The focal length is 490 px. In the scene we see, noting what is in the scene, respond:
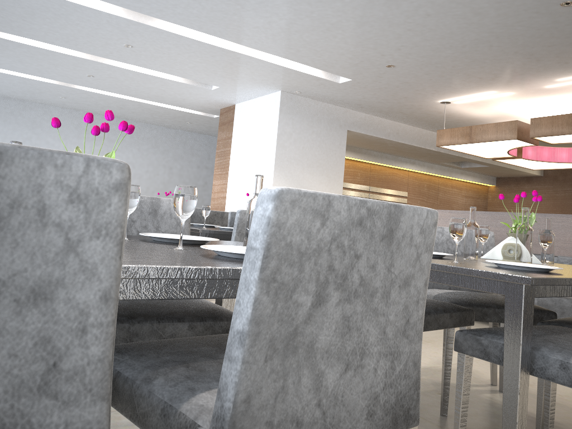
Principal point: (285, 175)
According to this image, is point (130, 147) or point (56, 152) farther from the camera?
point (130, 147)

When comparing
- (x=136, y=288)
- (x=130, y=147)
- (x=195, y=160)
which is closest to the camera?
(x=136, y=288)

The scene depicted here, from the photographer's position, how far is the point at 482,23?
4122 mm

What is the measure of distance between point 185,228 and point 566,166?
7243 mm

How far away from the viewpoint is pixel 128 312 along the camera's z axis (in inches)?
48.7

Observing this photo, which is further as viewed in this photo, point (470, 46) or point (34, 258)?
point (470, 46)

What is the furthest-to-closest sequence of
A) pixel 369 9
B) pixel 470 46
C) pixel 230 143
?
1. pixel 230 143
2. pixel 470 46
3. pixel 369 9

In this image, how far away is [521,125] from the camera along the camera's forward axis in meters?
5.76

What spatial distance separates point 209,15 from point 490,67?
2918 millimetres

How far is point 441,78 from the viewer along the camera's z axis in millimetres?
5654

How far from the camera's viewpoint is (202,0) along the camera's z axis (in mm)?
4157

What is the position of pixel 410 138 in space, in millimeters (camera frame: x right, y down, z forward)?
(2078, -625, 8259)

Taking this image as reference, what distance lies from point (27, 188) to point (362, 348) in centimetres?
54

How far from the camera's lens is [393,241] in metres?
0.79

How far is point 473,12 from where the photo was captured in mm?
3925

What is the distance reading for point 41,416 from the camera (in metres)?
0.44

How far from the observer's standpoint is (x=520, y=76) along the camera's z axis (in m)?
5.34

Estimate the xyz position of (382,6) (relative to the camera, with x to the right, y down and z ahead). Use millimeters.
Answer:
(780, -1358, 3976)

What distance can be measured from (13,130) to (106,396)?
32.0ft

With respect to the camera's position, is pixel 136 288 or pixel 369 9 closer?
pixel 136 288

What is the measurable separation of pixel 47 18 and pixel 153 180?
578cm

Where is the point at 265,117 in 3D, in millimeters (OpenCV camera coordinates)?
(-290, -835, 7035)

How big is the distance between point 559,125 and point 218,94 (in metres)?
4.46
